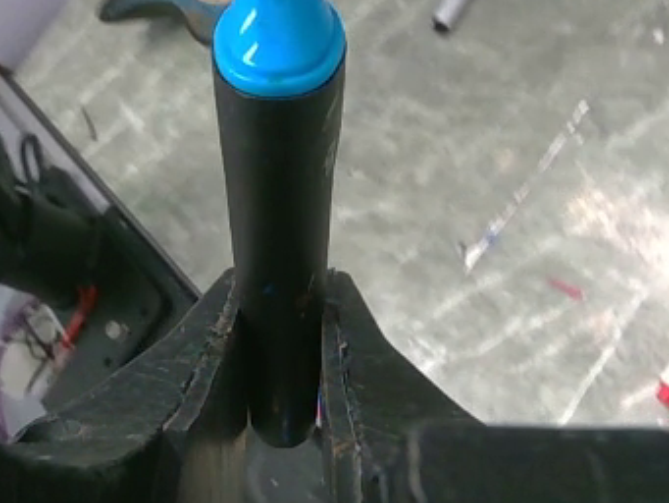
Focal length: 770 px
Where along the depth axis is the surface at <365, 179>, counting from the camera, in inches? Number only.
17.2

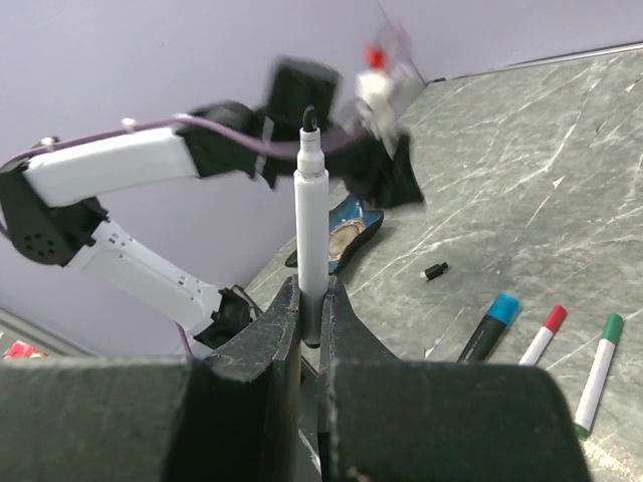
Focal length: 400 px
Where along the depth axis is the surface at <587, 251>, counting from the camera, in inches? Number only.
17.7

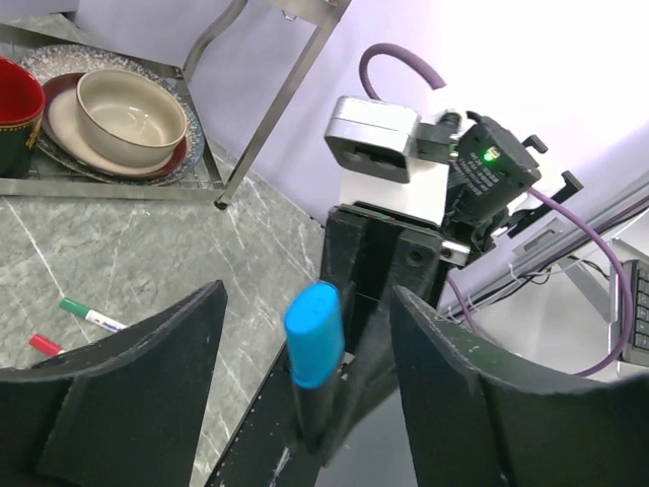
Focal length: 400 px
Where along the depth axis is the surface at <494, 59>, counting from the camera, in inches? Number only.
24.8

